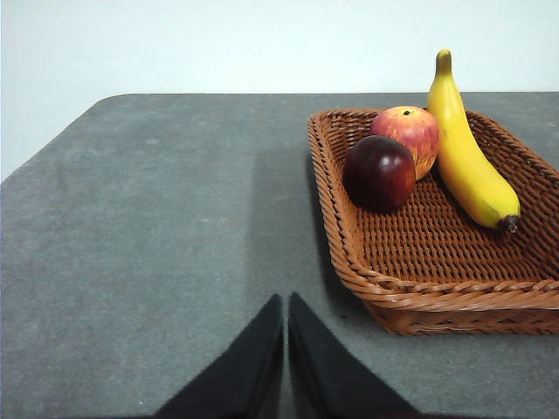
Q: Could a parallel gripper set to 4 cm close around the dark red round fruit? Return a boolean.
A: False
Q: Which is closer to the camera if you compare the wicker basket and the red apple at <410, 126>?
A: The wicker basket
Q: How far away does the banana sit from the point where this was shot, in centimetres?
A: Around 33.0 cm
